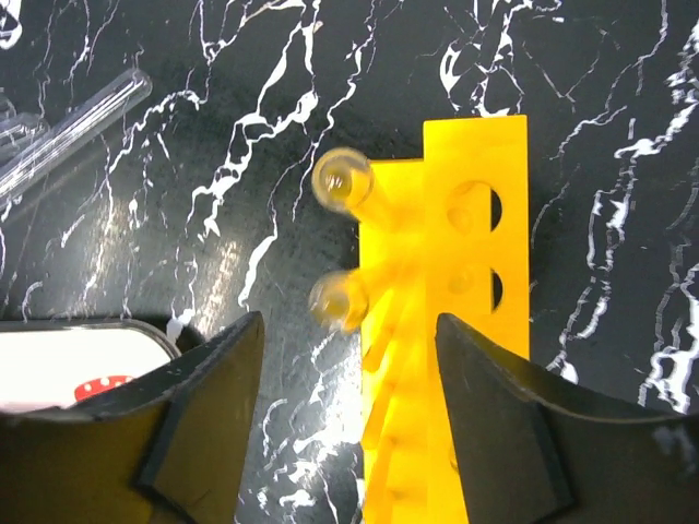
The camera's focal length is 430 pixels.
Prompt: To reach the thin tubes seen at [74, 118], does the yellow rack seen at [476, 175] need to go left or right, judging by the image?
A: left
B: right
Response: A

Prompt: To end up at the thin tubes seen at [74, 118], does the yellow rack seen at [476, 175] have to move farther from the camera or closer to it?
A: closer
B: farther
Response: B

